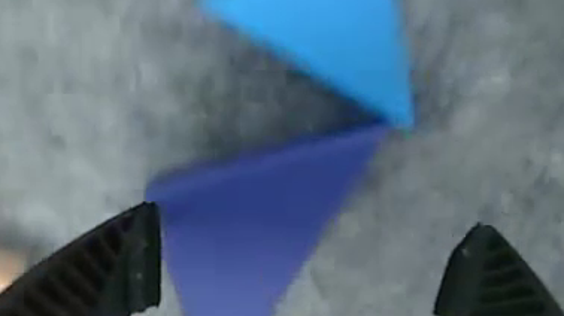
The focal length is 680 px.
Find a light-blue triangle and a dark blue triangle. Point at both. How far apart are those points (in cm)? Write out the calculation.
Light-blue triangle: pixel (326, 14), depth: about 12.5 cm
Dark blue triangle: pixel (245, 221), depth: about 13.2 cm
Offset in the image plane: about 4.2 cm
Depth offset = 13.2 - 12.5 = 0.7 cm
Distance = sqrt(offset in the image plane^2 + depth offset^2) = sqrt(4.2^2 + 0.7^2) = 4.3 cm
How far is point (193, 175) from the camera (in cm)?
13.2
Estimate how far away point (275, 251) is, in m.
0.134
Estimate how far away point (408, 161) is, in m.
0.140
